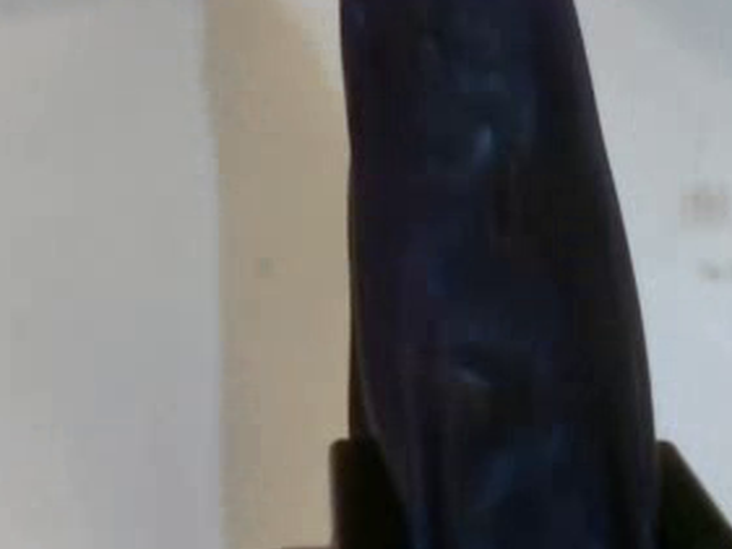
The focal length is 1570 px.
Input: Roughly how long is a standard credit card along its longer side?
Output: about 8.6 cm
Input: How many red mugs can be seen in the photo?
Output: none
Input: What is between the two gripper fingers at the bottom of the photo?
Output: a long, dark, shiny object
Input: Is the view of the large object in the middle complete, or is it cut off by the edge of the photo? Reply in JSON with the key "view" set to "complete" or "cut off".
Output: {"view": "cut off"}
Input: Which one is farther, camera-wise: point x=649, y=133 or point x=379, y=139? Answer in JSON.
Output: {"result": "point x=649, y=133"}
